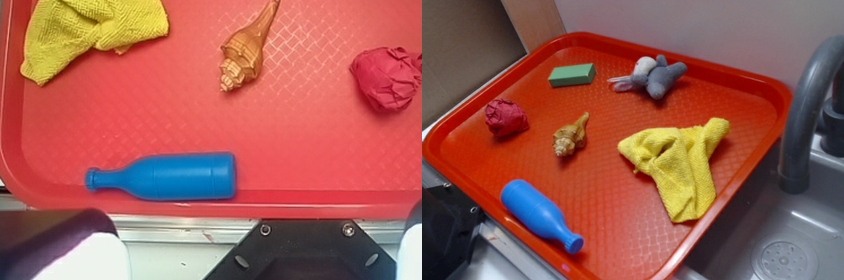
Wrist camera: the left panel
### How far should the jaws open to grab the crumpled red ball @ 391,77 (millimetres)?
About 52 mm.

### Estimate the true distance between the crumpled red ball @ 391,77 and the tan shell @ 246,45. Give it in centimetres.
About 11.2 cm.

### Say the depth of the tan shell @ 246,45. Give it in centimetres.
About 29.4 cm.

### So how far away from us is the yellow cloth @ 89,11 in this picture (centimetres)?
About 30.0 cm.

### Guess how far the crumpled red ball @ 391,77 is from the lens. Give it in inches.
About 10.9 in.

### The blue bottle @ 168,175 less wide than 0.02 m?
No.

